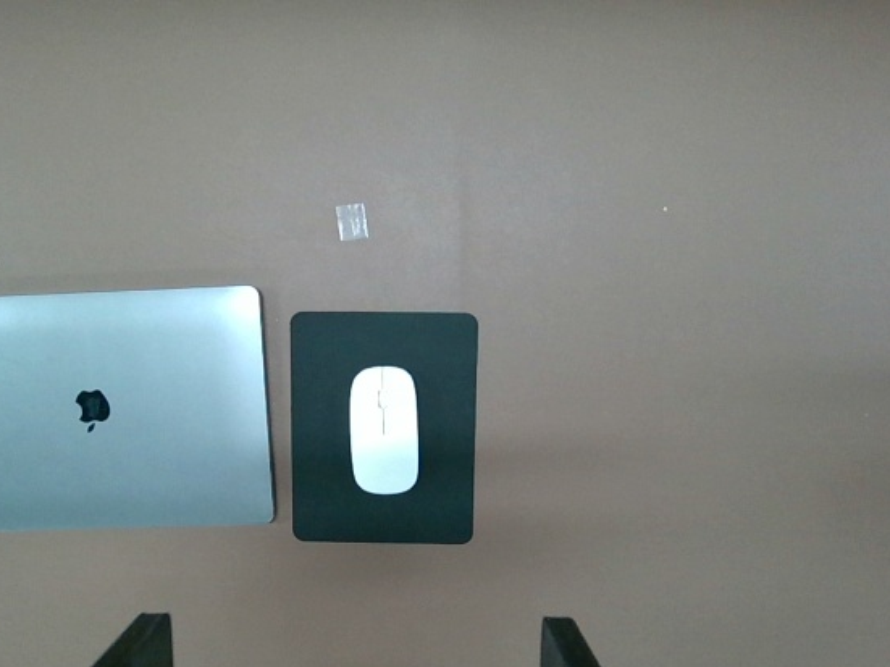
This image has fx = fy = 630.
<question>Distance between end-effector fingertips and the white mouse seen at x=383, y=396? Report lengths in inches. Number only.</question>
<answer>14.6</answer>
